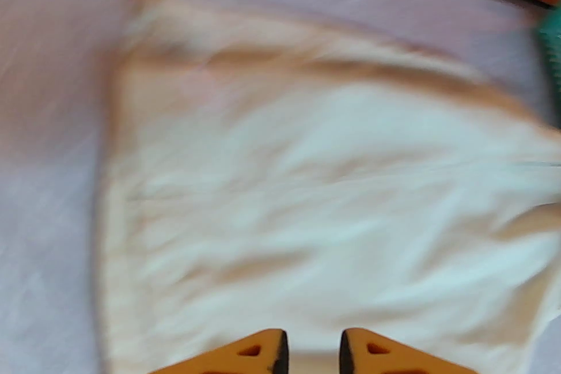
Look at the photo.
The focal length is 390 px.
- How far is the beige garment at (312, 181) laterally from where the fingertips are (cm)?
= right by 1.7
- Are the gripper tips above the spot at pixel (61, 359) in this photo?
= yes
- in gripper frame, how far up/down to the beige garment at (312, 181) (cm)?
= down by 4.7
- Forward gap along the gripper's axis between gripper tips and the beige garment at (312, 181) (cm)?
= 13.9
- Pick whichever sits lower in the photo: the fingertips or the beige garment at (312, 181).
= the fingertips
